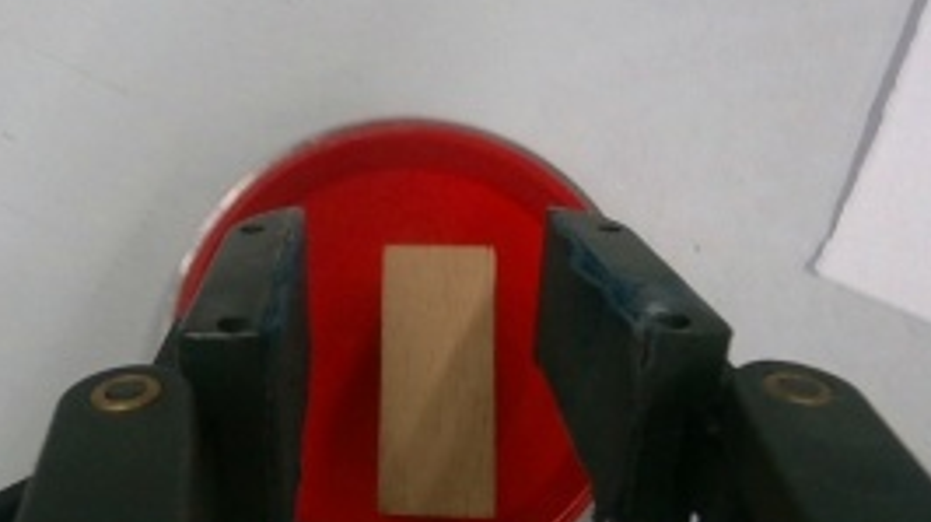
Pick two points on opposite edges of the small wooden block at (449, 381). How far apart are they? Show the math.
True size: about 1.4 cm
Endpoints: (379, 381), (491, 381)
Apparent size = 491 - 379 = 112 px
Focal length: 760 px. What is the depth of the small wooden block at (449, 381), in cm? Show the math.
Depth = focal length * true size / apparent size = 760 * 1.4 / 112 = 9.5 cm
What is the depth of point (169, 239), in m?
0.143
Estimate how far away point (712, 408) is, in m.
0.076
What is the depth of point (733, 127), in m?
0.142
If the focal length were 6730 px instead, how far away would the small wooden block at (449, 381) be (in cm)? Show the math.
Depth = focal length * true size / apparent size = 6730 * 1.4 / 112 = 84.1 cm
